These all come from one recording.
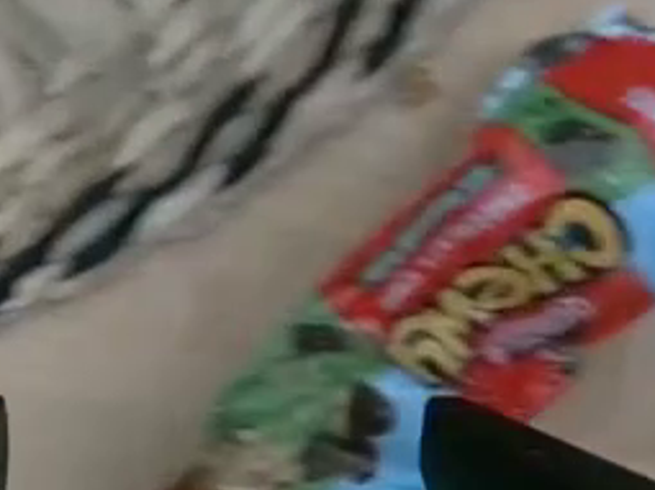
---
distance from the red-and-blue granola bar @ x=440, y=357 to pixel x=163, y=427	4 cm
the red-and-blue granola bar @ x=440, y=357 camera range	11 cm
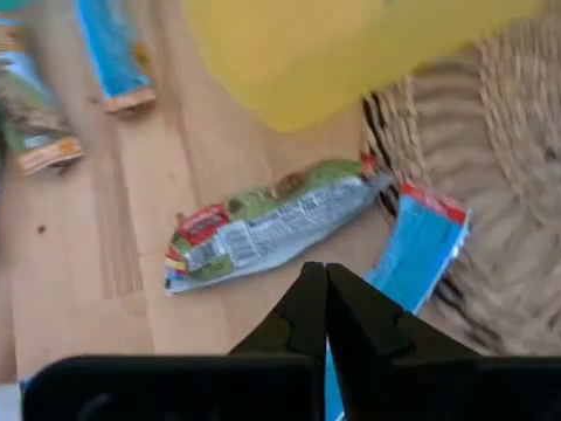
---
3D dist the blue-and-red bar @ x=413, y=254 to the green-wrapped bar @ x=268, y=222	7 cm
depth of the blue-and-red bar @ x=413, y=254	17 cm
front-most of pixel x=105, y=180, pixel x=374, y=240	Pixel x=374, y=240
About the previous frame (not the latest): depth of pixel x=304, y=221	13 cm
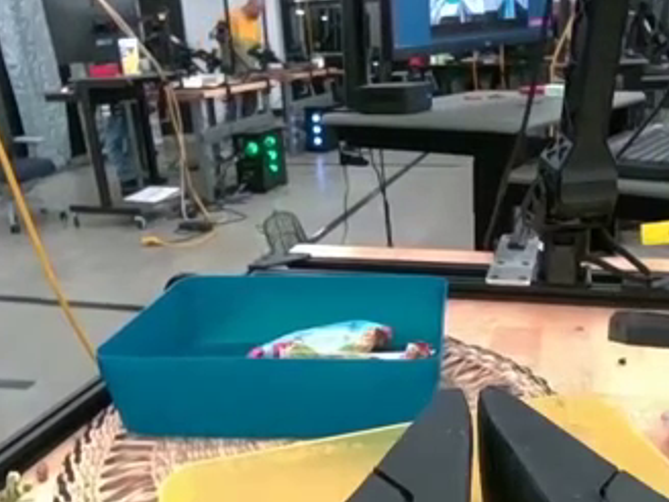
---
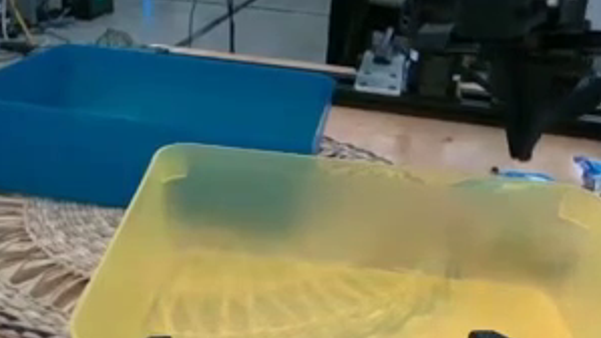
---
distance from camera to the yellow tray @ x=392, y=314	38 cm
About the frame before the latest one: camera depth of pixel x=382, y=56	119 cm
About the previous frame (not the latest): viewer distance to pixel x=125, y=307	309 cm
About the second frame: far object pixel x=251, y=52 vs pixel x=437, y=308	Pixel x=251, y=52
